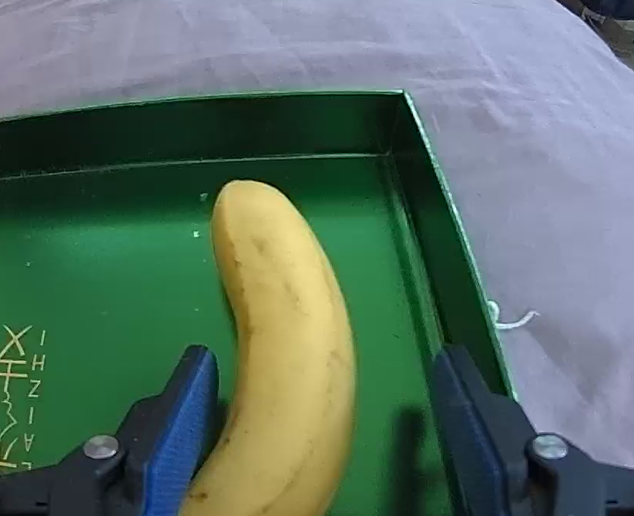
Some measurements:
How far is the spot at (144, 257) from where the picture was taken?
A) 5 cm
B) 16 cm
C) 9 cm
B)
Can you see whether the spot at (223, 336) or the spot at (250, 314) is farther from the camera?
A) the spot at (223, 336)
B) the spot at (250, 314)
A)
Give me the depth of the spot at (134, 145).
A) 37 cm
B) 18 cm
B)
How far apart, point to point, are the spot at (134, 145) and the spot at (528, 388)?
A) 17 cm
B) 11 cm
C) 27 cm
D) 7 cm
A)
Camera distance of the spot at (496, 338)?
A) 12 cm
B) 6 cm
A)
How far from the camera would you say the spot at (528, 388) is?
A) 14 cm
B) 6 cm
A)
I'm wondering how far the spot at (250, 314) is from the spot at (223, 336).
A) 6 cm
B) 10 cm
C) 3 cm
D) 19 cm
C)
